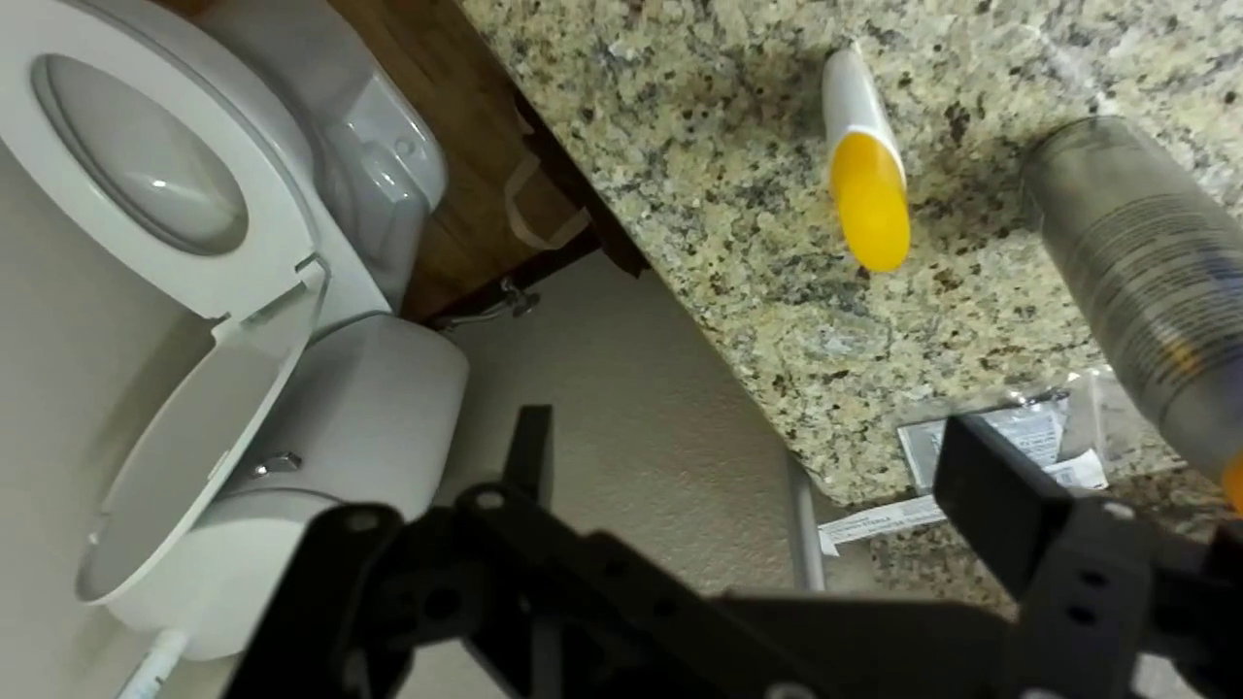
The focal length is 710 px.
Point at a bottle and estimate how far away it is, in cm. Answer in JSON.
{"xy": [863, 160], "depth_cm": 22.0}
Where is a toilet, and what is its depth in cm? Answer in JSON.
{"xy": [290, 292], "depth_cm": 107.6}
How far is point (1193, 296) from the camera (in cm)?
21.1
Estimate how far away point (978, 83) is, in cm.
29.2
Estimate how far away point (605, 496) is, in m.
0.77
